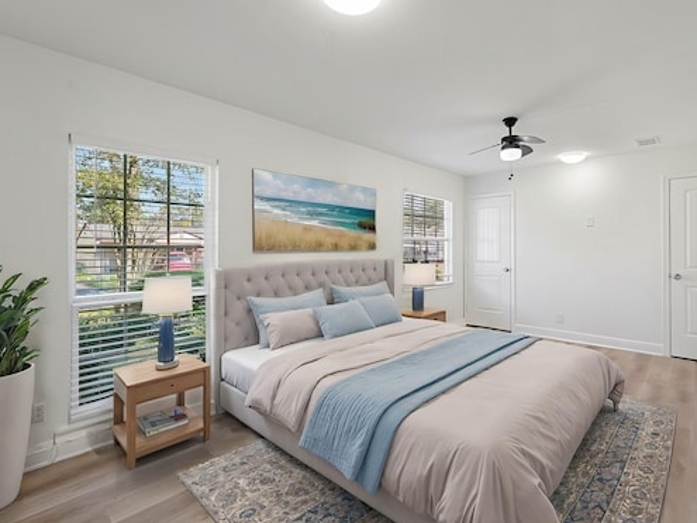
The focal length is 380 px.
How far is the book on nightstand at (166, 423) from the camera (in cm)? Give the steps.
Edges: (139, 428), (187, 414)
Real size ~ 33.1 cm
Apparent size = sqrt((187 - 139)**2 + (428 - 414)**2) = 50 px
Distance from the camera = focal length * real size / apparent size = 380 * 33.1 / 50 = 251.6 cm
